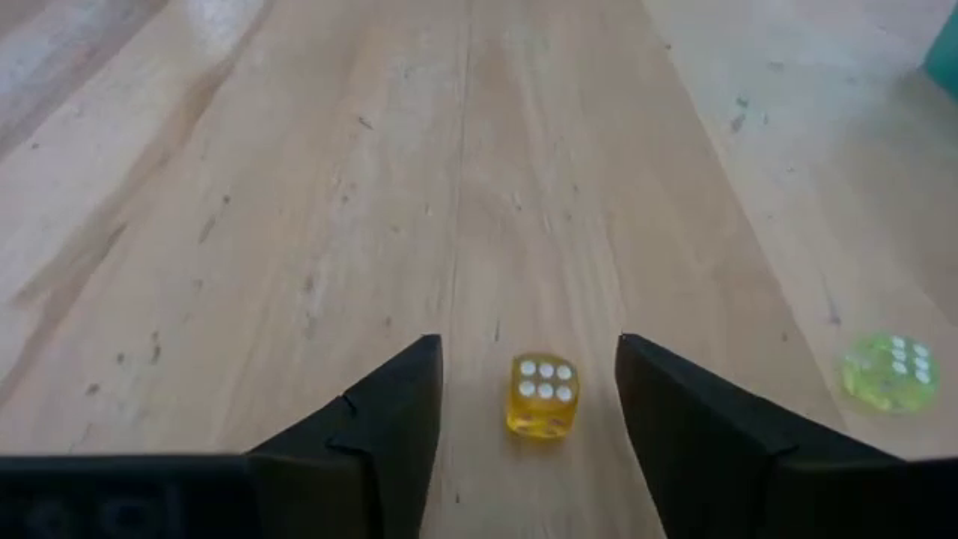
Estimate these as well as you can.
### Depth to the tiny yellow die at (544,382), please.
4.1 inches

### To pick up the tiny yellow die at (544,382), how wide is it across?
0.6 inches

